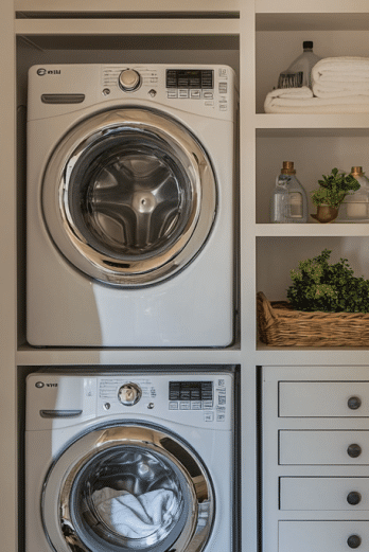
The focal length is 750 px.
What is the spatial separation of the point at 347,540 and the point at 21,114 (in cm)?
159

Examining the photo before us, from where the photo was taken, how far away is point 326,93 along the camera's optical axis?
83.4 inches

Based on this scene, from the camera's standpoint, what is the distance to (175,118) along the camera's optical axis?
6.79ft

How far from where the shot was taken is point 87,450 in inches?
84.1

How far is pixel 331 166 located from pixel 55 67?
979mm

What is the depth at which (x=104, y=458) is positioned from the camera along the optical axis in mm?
2165

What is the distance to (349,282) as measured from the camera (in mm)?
2232

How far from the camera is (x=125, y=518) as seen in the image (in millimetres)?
2175

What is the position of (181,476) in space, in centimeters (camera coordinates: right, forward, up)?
(0, 212, -55)

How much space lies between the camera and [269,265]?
2.59 meters

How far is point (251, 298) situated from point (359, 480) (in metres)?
0.60

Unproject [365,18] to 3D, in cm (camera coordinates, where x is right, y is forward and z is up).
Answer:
(54, 217, 76)

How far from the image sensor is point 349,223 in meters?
2.15

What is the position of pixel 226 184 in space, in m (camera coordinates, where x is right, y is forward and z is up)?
(0.12, 2.08, 0.25)

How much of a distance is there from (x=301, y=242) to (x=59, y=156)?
90 cm

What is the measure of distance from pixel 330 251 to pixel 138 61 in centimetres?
93

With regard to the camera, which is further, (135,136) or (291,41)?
(291,41)

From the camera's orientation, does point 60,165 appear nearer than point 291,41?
Yes

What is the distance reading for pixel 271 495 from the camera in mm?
2145

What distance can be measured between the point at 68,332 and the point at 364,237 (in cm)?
107
